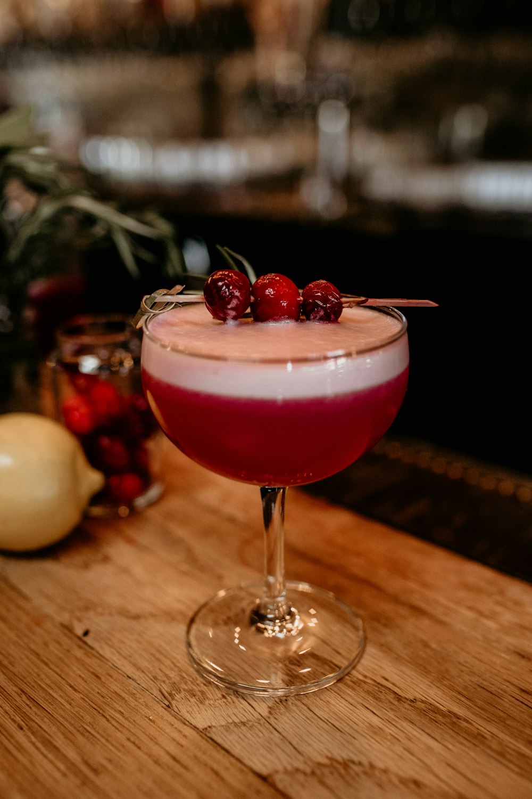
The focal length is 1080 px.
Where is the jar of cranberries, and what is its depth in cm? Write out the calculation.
Pixel: (108, 408)
Opposite edges: (85, 316), (132, 511)
Apparent size = √((132 − 85)² + (511 − 316)²) = 201 px
Physical size ≈ 9.5 cm
Distance from the camera = focal length × physical size / apparent size = 1080 × 9.5 / 201 = 51.0 cm
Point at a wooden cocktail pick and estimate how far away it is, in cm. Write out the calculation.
Pixel: (179, 297)
Opposite edges: (140, 304), (434, 302)
Apparent size = √((434 − 140)² + (304 − 302)²) = 294 px
Physical size ≈ 10.6 cm
Distance from the camera = focal length × physical size / apparent size = 1080 × 10.6 / 294 = 38.9 cm
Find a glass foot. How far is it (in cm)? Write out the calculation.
Pixel: (274, 646)
Opposite edges: (186, 643), (364, 640)
Apparent size = √((364 − 186)² + (643 − 640)²) = 178 px
Physical size ≈ 6.7 cm
Distance from the camera = focal length × physical size / apparent size = 1080 × 6.7 / 178 = 40.7 cm
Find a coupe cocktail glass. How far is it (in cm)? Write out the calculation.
Pixel: (276, 447)
Opposite edges: (273, 693), (276, 323)
Apparent size = √((276 − 273)² + (693 − 323)²) = 370 px
Physical size ≈ 13.0 cm
Distance from the camera = focal length × physical size / apparent size = 1080 × 13.0 / 370 = 37.9 cm
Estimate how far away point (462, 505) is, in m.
0.506
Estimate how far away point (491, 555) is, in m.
0.459
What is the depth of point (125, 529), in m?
0.485
